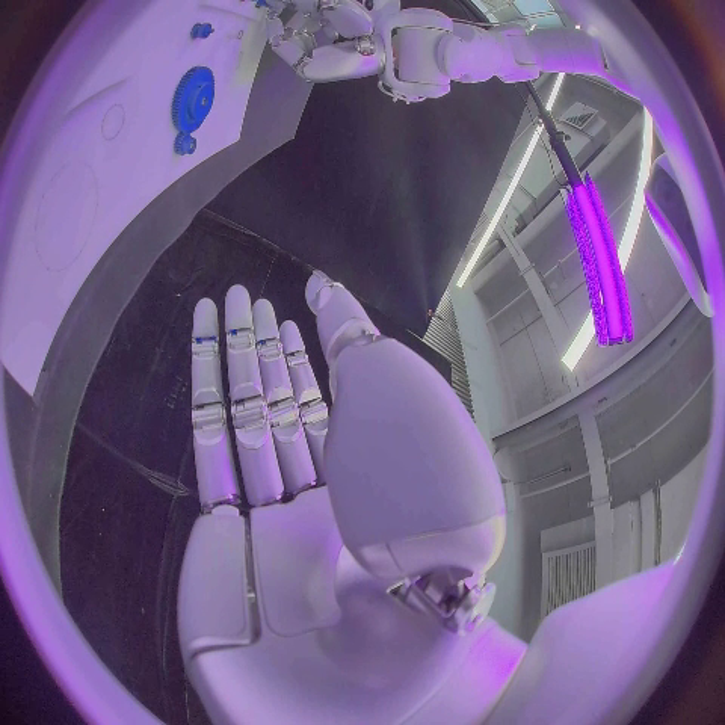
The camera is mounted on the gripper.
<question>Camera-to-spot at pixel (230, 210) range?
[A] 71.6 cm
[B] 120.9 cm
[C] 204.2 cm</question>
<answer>[A] 71.6 cm</answer>
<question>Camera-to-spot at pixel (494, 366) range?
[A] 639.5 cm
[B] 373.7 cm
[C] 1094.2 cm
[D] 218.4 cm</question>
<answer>[D] 218.4 cm</answer>
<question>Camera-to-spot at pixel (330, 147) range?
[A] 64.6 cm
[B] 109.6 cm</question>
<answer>[A] 64.6 cm</answer>
